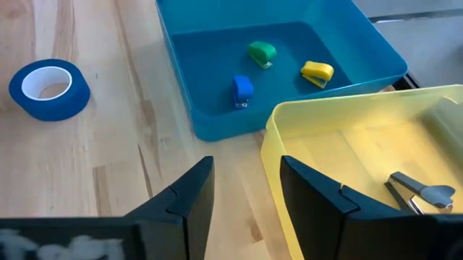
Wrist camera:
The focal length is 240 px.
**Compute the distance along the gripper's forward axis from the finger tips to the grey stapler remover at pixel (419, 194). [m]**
approximately 0.092 m

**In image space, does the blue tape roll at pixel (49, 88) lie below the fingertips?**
no

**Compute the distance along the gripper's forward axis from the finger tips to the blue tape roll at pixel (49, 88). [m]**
approximately 0.153 m

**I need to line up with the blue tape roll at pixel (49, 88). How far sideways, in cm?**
left 20.4 cm

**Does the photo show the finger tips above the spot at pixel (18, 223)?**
yes

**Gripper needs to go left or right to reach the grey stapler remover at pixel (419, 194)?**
right

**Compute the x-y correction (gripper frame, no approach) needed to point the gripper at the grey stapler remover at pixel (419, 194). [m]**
right 0.169 m, down 0.081 m

